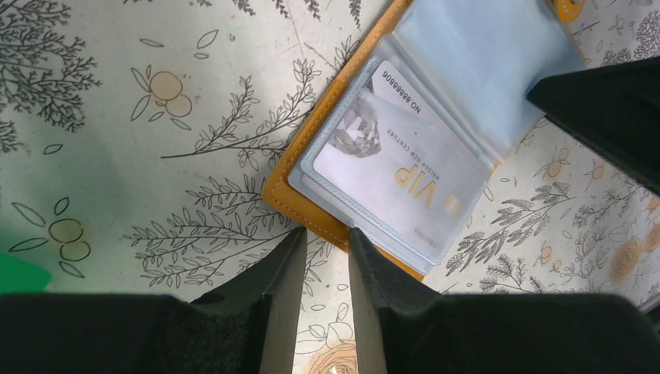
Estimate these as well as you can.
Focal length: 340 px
(1) Can you estimate how far the point at (x=186, y=129) is from the point at (x=111, y=92)? I need it in mm.
Solution: Approximately 25 mm.
(2) Which is closer to where the photo was taken from, the point at (x=111, y=92) or the point at (x=394, y=110)?
Solution: The point at (x=111, y=92) sits closer.
(3) Please report the distance between the lens and the point at (x=303, y=251). I need it in mm.
Solution: It's 137 mm away.
(4) Out of the point at (x=180, y=169) and the point at (x=526, y=79), which is closer in?
Solution: The point at (x=180, y=169), I think.
